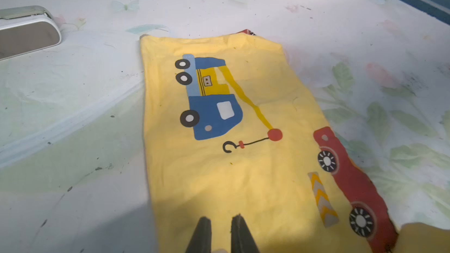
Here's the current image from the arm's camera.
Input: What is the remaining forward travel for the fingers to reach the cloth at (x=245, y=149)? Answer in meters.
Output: 0.066 m
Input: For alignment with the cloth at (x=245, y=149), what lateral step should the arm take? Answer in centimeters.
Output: Right: 2.2 cm
